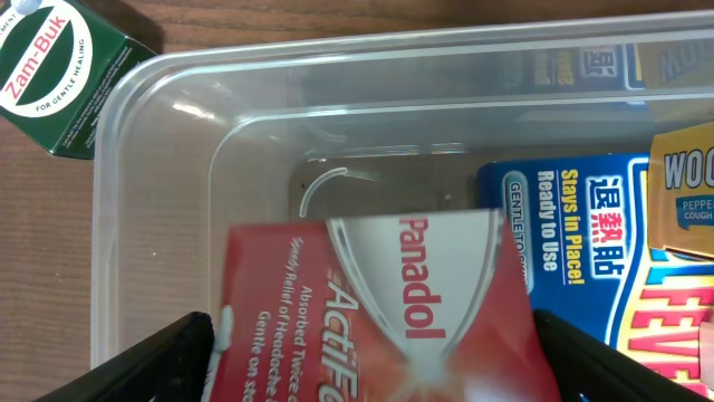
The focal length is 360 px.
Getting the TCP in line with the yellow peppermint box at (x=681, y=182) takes 10.3 cm to the right and 2.8 cm up.
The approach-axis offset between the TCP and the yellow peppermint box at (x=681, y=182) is 3.5 cm.
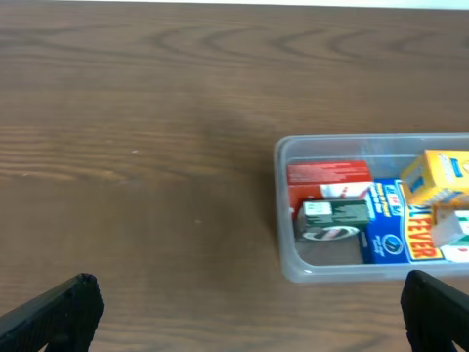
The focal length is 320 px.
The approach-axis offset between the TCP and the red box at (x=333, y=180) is 20.8 cm.
